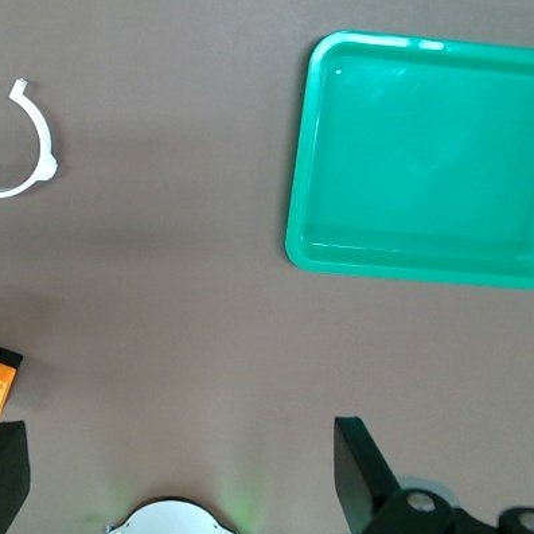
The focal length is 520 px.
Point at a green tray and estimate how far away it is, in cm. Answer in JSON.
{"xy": [447, 155], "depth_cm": 59.0}
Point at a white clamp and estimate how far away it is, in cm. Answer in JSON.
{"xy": [46, 166], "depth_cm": 57.6}
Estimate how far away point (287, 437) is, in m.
0.706
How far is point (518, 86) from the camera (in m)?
0.567
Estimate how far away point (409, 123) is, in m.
0.579
